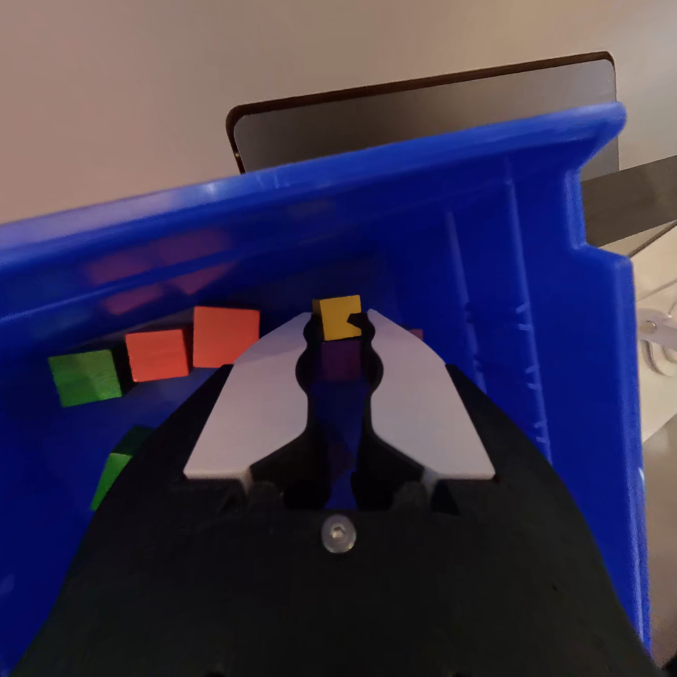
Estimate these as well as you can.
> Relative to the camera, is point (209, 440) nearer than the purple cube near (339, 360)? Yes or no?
Yes
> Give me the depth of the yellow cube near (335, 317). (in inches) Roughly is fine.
Approx. 5 inches
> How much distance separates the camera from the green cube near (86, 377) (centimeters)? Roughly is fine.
Approx. 11 centimeters
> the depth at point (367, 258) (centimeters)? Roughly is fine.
Approx. 16 centimeters
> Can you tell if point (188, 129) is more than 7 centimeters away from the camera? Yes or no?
Yes
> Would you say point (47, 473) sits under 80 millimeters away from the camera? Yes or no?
No
